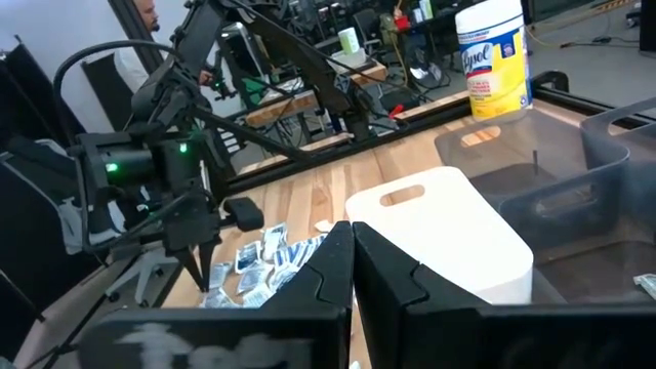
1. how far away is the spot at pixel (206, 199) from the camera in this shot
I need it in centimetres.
Roughly 41.4 cm.
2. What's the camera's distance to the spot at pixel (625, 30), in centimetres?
343.9 cm from the camera.
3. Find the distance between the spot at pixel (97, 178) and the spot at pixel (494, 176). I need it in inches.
About 20.1 in, straight-line.
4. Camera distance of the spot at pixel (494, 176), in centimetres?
I'd estimate 49.3 cm.
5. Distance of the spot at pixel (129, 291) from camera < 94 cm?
nope
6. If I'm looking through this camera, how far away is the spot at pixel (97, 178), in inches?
Looks like 13.6 in.
